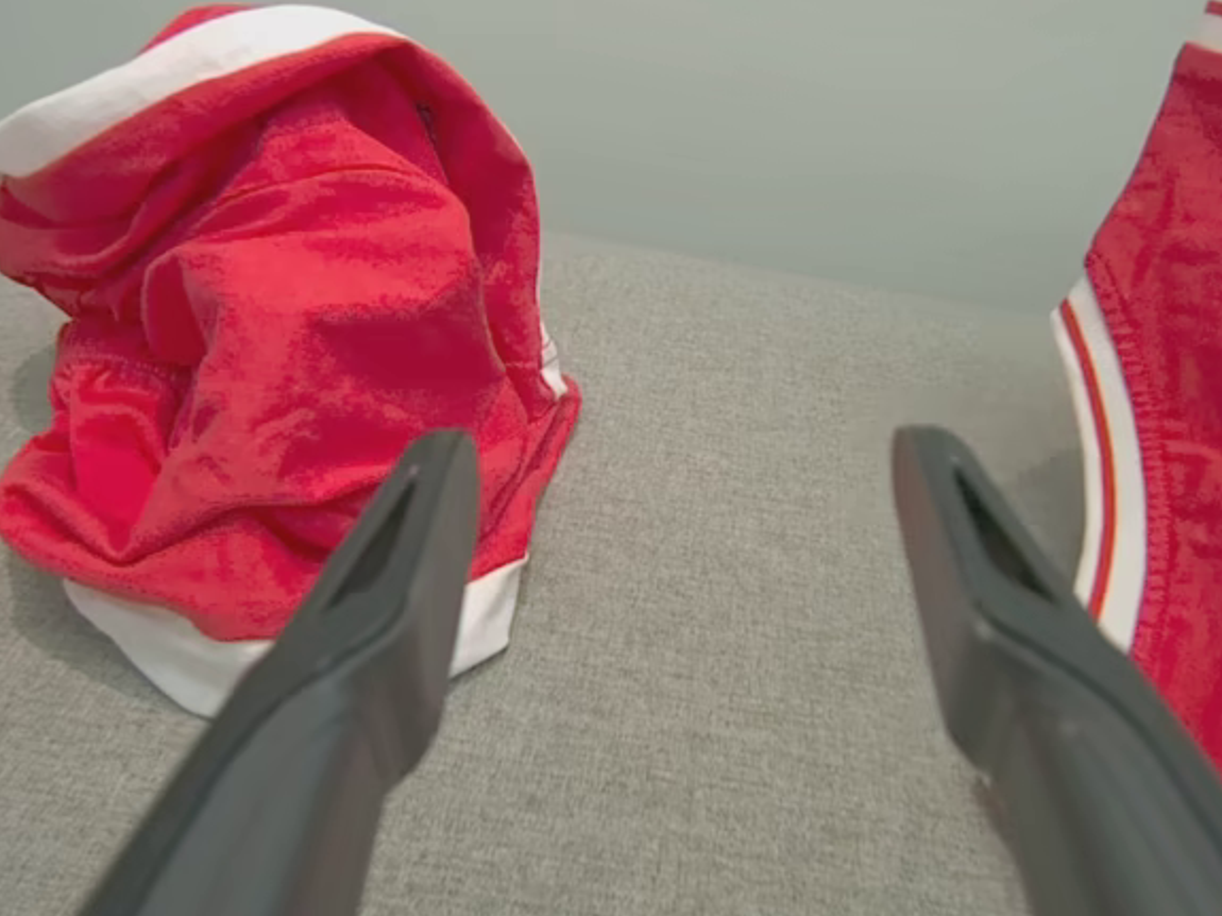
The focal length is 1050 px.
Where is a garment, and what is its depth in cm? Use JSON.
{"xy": [260, 207], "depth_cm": 23.8}
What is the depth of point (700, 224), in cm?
75.9
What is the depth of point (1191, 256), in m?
0.278
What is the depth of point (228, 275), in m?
0.216
